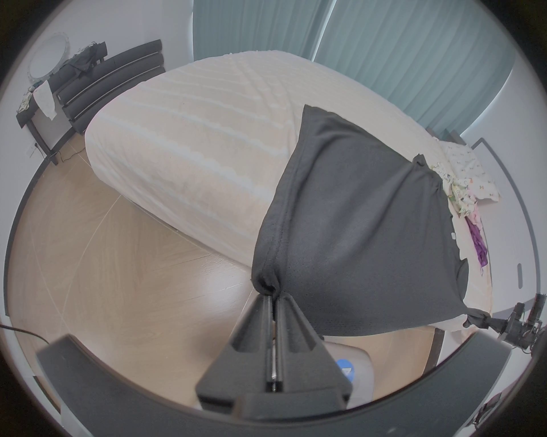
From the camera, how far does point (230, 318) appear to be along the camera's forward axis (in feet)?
1.523

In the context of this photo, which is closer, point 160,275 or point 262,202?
point 262,202

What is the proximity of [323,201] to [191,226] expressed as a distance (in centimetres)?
24.9

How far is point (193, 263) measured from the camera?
512 millimetres

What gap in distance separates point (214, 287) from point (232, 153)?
48.4cm

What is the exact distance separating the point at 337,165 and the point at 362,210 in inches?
3.38

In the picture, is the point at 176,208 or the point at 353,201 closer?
the point at 353,201

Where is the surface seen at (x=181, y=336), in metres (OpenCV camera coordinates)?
(-0.325, 0.423, 0.391)

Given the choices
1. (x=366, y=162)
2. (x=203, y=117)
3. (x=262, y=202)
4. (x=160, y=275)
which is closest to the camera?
(x=262, y=202)

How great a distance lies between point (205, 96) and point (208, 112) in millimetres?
93

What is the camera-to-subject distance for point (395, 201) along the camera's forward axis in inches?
9.18

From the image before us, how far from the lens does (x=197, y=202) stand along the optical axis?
211 millimetres

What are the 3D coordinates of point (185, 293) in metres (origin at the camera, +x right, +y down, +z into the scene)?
(-0.320, 0.278, 0.463)

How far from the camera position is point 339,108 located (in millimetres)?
373

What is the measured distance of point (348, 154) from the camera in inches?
9.96

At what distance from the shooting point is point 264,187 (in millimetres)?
192

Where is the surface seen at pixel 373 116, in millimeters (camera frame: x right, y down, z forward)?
(401, -407, 441)

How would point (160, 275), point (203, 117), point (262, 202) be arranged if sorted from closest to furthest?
1. point (262, 202)
2. point (203, 117)
3. point (160, 275)

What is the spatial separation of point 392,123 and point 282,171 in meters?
0.723

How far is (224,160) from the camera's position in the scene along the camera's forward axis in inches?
7.79

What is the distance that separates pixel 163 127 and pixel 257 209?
0.237m

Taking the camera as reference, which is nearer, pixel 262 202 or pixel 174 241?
pixel 262 202

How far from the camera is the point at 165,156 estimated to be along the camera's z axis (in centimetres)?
19.1
